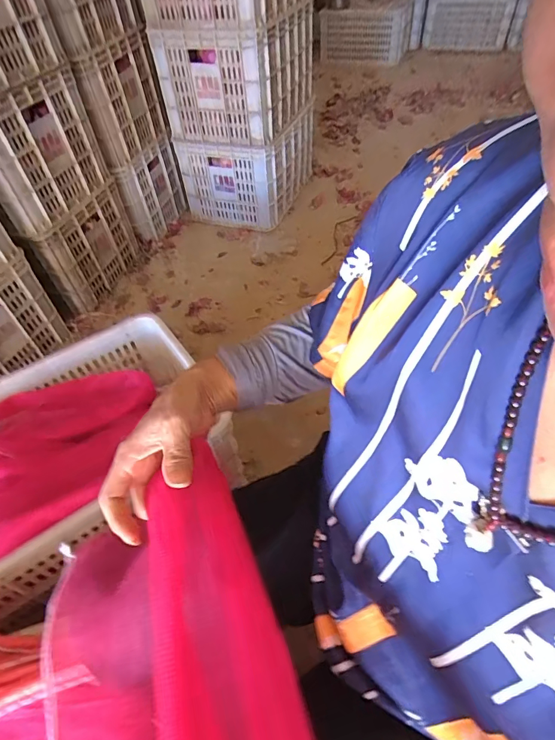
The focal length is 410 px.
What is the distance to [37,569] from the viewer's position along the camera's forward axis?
595 millimetres

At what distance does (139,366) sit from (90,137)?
28.57 inches

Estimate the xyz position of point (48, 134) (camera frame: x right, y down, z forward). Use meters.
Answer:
(-0.584, -0.603, 1.054)

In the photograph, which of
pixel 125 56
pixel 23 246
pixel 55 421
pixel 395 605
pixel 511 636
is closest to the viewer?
pixel 511 636

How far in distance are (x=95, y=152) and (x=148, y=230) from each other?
0.304 metres

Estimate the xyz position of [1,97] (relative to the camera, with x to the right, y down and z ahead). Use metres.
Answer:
(-0.631, -0.624, 0.943)

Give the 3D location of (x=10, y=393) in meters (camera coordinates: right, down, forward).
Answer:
(-0.501, 0.043, 0.774)

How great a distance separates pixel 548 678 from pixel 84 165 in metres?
1.390

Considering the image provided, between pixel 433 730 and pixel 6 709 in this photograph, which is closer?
pixel 433 730

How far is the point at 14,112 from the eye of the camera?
3.196 ft

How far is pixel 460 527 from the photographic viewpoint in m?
0.239

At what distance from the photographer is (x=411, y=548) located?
0.270 meters

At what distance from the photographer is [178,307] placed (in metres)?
1.294

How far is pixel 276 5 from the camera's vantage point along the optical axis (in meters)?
1.083

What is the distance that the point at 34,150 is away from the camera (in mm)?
1025

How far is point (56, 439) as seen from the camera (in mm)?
703

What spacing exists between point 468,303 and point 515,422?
66 millimetres

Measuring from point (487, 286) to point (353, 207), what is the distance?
4.917ft

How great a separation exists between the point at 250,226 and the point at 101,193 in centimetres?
49.9

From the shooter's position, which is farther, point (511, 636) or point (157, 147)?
point (157, 147)

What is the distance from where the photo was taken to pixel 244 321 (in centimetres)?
123.4

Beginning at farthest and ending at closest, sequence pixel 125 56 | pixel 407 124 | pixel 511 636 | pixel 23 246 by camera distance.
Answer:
pixel 407 124 → pixel 125 56 → pixel 23 246 → pixel 511 636
